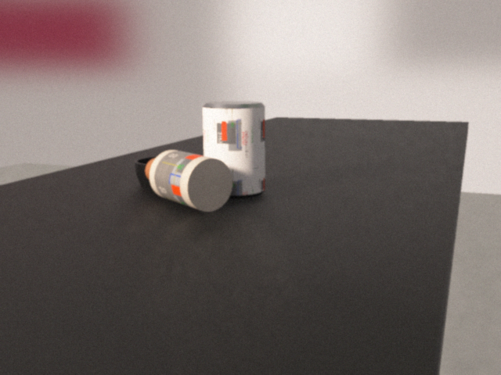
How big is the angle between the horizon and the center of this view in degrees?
12 deg
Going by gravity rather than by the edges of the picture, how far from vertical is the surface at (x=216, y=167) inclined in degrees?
0 deg
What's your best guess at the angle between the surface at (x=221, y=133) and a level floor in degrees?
90 deg
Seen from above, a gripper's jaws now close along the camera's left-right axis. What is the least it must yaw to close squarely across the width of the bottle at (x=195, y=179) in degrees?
38 deg
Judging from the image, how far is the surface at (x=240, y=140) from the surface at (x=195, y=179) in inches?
3 inches
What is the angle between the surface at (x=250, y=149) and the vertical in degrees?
0 deg
